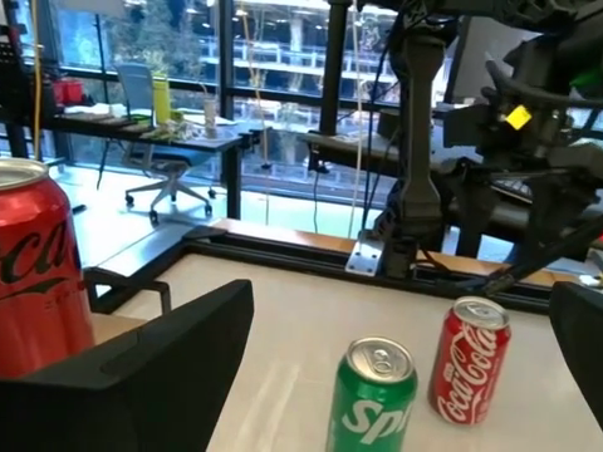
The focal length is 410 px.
**Question:** From the camera's view, does the red can at x=475, y=337 add to the count of things on the gripper's right side?
**Answer:** yes

**Question:** Two claims: the green can at x=377, y=377 is to the left of the red can at x=475, y=337, or the green can at x=377, y=377 is to the right of the red can at x=475, y=337, from the camera's view. Which direction appears in the true claim: right or left?
**Answer:** left

